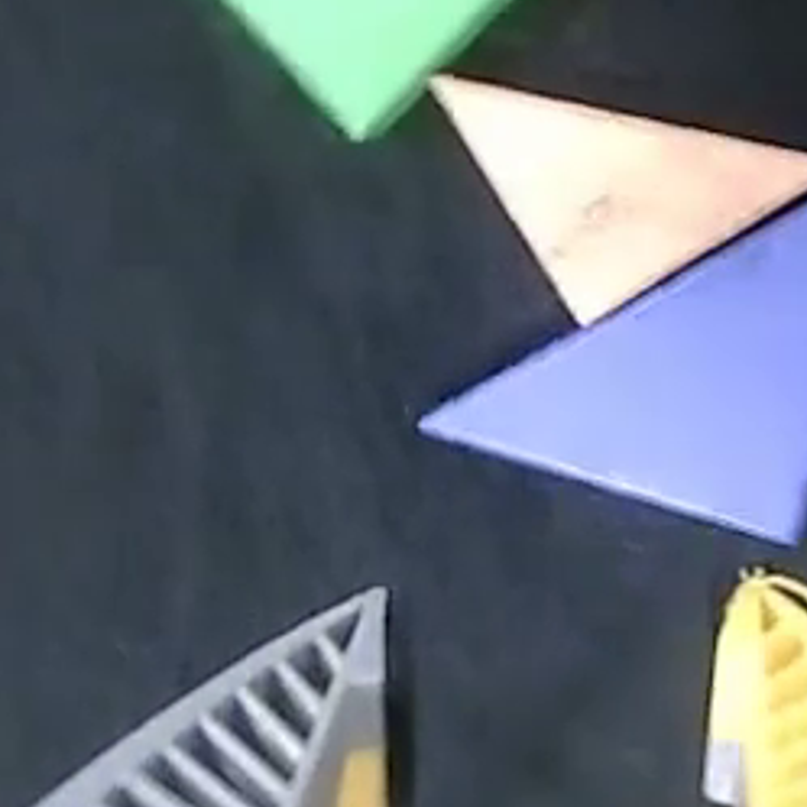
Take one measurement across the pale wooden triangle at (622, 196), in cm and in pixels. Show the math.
True span ≈ 2.3 cm
Edge pixels: (596, 317), (640, 117)
Apparent span = sqrt((640 - 596)^2 + (317 - 117)^2) = 205 px
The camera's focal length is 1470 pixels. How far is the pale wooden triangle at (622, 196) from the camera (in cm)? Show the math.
Depth = focal length * true span / apparent span = 1470 * 2.3 / 205 = 16.5 cm
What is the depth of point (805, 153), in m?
0.165
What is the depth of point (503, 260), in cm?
17.5
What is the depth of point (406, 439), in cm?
18.3
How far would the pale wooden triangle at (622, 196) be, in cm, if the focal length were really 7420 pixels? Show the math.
Depth = focal length * true span / apparent span = 7420 * 2.3 / 205 = 83.2 cm
